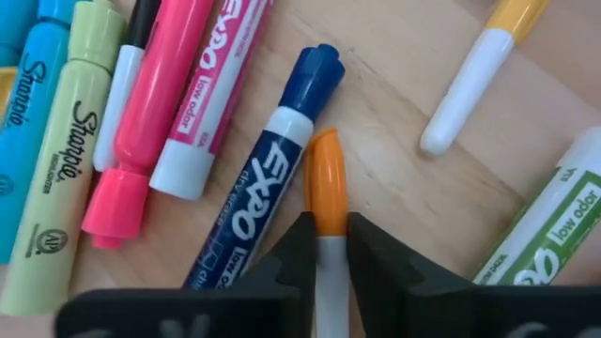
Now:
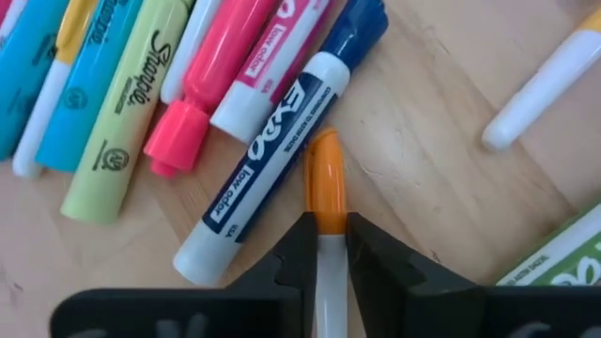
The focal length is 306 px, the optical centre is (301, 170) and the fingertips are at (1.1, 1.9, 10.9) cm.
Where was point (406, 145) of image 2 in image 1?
[350, 168]
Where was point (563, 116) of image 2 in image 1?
[493, 111]
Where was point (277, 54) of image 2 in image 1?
[207, 107]
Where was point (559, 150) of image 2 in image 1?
[496, 145]
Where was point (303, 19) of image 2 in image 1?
[227, 67]
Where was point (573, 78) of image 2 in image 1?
[491, 75]
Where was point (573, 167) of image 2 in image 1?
[514, 159]
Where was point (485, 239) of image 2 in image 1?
[447, 247]
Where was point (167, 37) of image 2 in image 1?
[91, 105]
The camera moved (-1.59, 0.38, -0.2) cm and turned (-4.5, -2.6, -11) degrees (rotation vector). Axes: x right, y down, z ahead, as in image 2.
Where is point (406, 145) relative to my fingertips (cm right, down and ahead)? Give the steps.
In image 1: (350, 168)
Lens distortion: small
With the camera's turn undone = (350, 168) rotated by (4.5, 2.6, 11) degrees = (366, 155)
Disparity in x = 366 - 406 = -40 px
Pixels from centre = 366 - 301 = 65 px
Depth = (focal length * move right - pixels from centre * move ahead) / disparity = (306 * (-1.59) - 65 * (-0.2)) / (-40) = (-486.54 - (-13)) / (-40) = -473.54 / (-40) = 11.8 cm
Right of the camera = (x - centre x) * depth / focal length = (406 - 301) * 11.8 / 306 = 4.0 cm
Down from the camera = (y - centre y) * depth / focal length = (145 - 170) * 11.8 / 306 = -1.0 cm
Offset = (right, down, depth) - fingertips = (4.0, -1.0, 11.8) - (1.1, 1.9, 10.9) = (2.9, -2.9, 0.9) cm
Would the fingertips close on that exact spot? no
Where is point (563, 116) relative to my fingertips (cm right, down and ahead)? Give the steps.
In image 1: (493, 111)
Lens distortion: small
With the camera's turn undone = (493, 111) rotated by (4.5, 2.6, 11) degrees = (526, 125)
Disparity in x = 526 - 563 = -37 px
Pixels from centre = 526 - 301 = 225 px
Depth = (focal length * move right - pixels from centre * move ahead) / disparity = (306 * (-1.59) - 225 * (-0.2)) / (-37) = (-486.54 - (-45)) / (-37) = -441.54 / (-37) = 11.9 cm
Right of the camera = (x - centre x) * depth / focal length = (563 - 301) * 11.9 / 306 = 10.2 cm
Down from the camera = (y - centre y) * depth / focal length = (116 - 170) * 11.9 / 306 = -2.1 cm
Offset = (right, down, depth) - fingertips = (10.2, -2.1, 11.9) - (1.1, 1.9, 10.9) = (9.1, -4.0, 1.0) cm
Would the fingertips close on that exact spot? no
